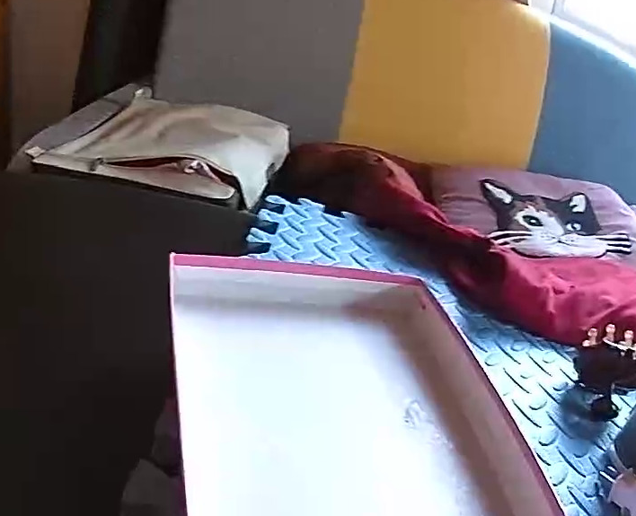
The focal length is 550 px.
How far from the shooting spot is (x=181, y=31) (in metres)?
1.022

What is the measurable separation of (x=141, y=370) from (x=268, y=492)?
0.115m

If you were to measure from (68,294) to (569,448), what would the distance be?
0.372 m

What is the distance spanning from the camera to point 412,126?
1.048m

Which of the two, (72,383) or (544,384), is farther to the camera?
(544,384)

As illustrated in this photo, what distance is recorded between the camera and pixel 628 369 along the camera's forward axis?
378mm

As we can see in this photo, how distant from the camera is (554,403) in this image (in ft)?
1.263

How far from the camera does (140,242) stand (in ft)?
1.486

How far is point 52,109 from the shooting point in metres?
1.340

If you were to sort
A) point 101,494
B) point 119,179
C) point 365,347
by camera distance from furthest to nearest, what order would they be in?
point 119,179, point 365,347, point 101,494

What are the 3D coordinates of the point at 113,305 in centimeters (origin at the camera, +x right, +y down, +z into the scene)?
(-14.0, 3.1, 36.2)

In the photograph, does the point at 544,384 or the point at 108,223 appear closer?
the point at 544,384

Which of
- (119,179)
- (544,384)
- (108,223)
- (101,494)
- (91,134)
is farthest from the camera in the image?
(91,134)

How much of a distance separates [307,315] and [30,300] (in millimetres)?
194

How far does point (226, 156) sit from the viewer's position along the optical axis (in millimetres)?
673

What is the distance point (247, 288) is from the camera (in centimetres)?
37.4

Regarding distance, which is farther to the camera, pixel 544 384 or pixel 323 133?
pixel 323 133

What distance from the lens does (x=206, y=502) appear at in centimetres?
22.6

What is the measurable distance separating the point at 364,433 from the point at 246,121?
2.108ft

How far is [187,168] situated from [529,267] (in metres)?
0.387

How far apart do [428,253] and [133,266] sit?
0.281 m

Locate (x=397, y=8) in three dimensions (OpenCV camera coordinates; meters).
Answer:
(0.181, -0.489, 1.002)

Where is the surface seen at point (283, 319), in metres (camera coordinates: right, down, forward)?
(-0.023, 0.041, 0.368)
